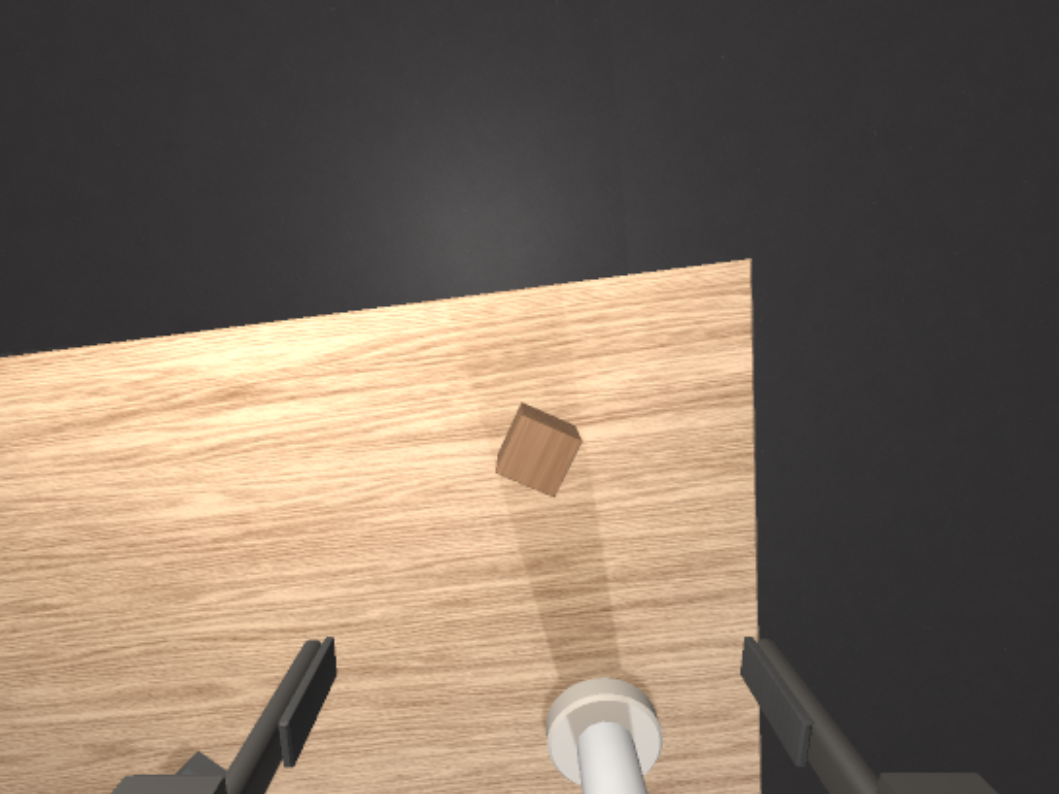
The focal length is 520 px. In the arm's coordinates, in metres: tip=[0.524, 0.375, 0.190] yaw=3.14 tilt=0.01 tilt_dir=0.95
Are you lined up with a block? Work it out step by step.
Block: pixel (537, 449)
Going straight down, the gripper lands at: (525, 430)
Offset right in the image ≈ 0.008 m
Offset up in the image ≈ -0.012 m
Image right, in the arm's axes = (cos(yaw), sin(yaw)) = (cos(3.14), sin(3.14)) = (-1.000, 0.002)
Image up, in the arm's axes = (-sin(yaw), cos(yaw)) = (-0.002, -1.000)
Move = offset right × image right + offset up × image up = 0.008 × (-1.000, 0.002) + (-0.012) × (-0.002, -1.000) = (-0.008, 0.012) m
Target = tip + move = (0.524, 0.375) + (-0.008, 0.012) = (0.516, 0.387) m
Length of the move = √((-0.008)² + 0.012²) = 0.014 m
Lined up (within 0.02 m)? 0.014 < 0.02, so yes
